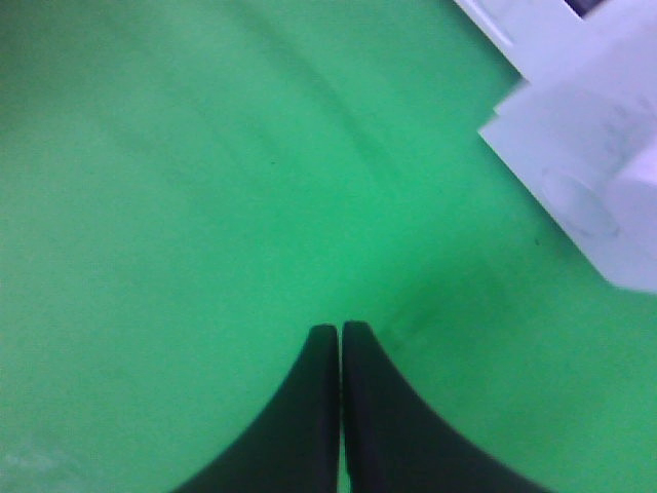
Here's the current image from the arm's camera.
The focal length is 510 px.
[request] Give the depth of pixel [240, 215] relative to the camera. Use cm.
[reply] 23.3 cm
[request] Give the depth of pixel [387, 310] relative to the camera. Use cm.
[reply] 23.9 cm
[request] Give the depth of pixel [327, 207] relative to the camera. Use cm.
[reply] 23.6 cm
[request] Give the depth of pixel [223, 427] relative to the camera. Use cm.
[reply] 23.1 cm
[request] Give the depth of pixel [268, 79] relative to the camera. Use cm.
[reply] 23.4 cm
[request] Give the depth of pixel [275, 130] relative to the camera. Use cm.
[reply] 23.5 cm
